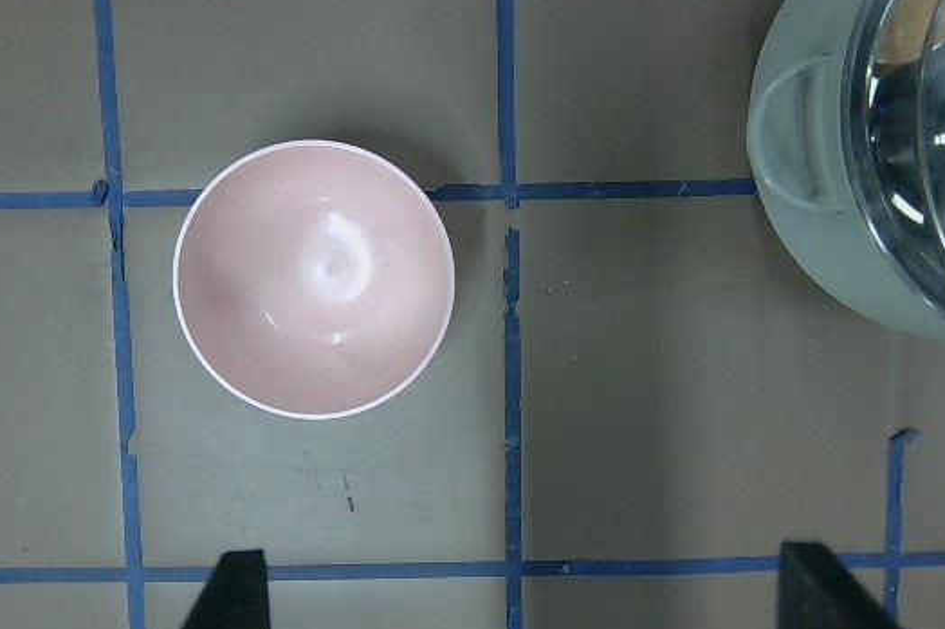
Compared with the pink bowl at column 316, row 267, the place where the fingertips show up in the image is lower.
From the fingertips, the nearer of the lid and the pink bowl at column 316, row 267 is the pink bowl.
